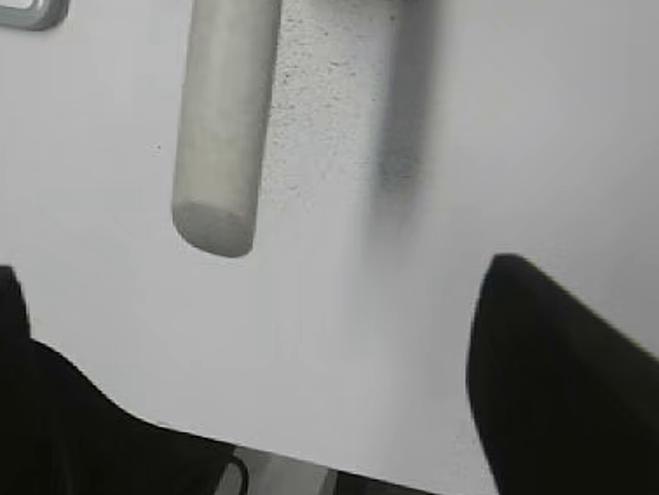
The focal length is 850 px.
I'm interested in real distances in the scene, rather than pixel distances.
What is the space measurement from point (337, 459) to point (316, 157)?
0.12 metres

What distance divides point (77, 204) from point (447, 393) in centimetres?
16.4

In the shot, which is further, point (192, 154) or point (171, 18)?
point (171, 18)

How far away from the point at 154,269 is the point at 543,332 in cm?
26.1

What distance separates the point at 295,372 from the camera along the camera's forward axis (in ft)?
1.14

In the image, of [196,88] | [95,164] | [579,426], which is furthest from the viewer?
[95,164]

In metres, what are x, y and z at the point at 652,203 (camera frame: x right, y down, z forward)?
(0.116, -0.017, 0.321)

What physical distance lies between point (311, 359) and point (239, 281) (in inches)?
1.65

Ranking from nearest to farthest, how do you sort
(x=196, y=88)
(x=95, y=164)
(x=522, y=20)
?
(x=196, y=88), (x=522, y=20), (x=95, y=164)

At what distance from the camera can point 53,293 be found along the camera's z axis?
350 mm

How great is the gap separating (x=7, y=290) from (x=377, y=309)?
0.785ft

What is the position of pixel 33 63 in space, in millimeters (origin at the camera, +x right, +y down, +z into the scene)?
(-118, -73, 329)

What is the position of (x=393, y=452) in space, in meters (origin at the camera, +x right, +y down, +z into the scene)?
(0.024, 0.080, 0.351)

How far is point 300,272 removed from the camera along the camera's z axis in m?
0.34

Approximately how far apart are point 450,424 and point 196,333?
0.345 feet

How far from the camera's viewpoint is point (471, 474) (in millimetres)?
350

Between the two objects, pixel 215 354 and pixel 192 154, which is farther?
pixel 215 354

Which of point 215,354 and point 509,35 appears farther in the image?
point 215,354

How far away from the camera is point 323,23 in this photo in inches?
12.47

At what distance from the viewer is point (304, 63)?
32.0 centimetres

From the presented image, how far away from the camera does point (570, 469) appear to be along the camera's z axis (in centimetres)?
9.6

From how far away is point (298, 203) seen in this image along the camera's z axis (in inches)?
13.09

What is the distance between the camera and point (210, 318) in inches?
13.62
